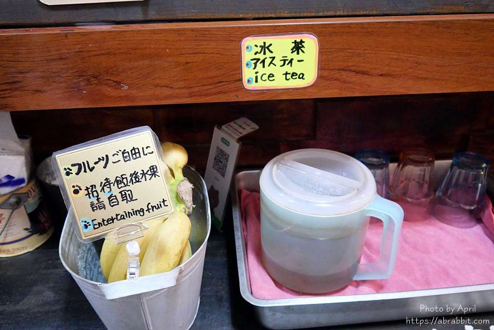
Operator: What is the direct line distance between the plastic pitcher seen at (322,221) and the yellow banana seen at (177,176)? Report lengths in inches. Roughly is fine. Just the number.
Robot: 8
Operator: Camera distance of the plastic pitcher? Report lengths in inches. Roughly is fine. Just the number.
Robot: 26
Operator: the depth at the blue glass cup seen at (462,191)? Report lengths in inches. Roughly is fine. Just the number.
Robot: 33
Operator: How far is the pitcher lid from where the picture was taken? Report lengths in inches. Roughly is fine. Just the number.
Robot: 27
Operator: Camera distance of the point at (260,141)? Report lengths in inches. Roughly is fine. Just the number.
Robot: 36
Operator: For the clear plastic sign stand and the point at (476,172), whose distance to the camera is larger?
Robot: point at (476,172)
Operator: Depth estimate for the yellow banana seen at (177,176), please. Report lengths in inches. Roughly is fine. Just the number.
Robot: 27
